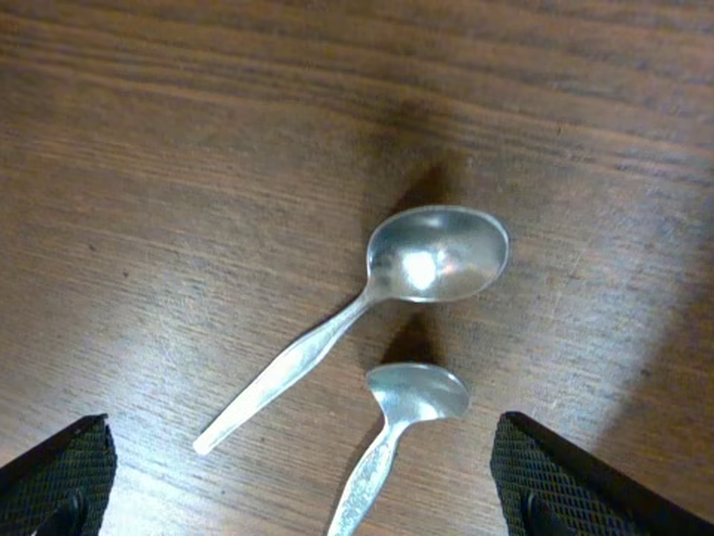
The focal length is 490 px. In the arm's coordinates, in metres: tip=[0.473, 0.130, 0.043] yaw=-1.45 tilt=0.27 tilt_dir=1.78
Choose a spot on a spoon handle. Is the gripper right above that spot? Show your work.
Spoon handle: pixel (299, 358)
Spot straight below the gripper: (351, 309)
Gap right in the picture: about -0.016 m
Gap up in the picture: about -0.021 m
Picture right, in the arm's axes = (cos(yaw), sin(yaw)) = (cos(-1.45), sin(-1.45)) = (0.121, -0.993)
Picture up, in the arm's axes = (-sin(yaw), cos(yaw)) = (0.993, 0.121)
Move = gap right * picture right + gap up * picture up = -0.016 * (0.121, -0.993) + (-0.021) * (0.993, 0.121) = (-0.023, 0.013) m
Goal = tip + move = (0.473, 0.130) + (-0.023, 0.013) = (0.450, 0.143) m
Length of the move = sqrt((-0.023)^2 + 0.013^2) = 0.026 m
Lined up (within 0.02 m)? 0.026 >= 0.02, so no
